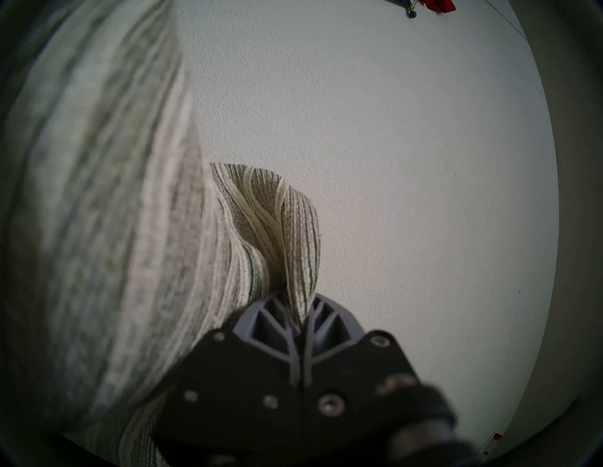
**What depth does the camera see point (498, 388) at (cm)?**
85.7 centimeters

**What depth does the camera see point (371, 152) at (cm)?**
44.5 centimeters

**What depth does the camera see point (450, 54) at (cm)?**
53.8 centimeters

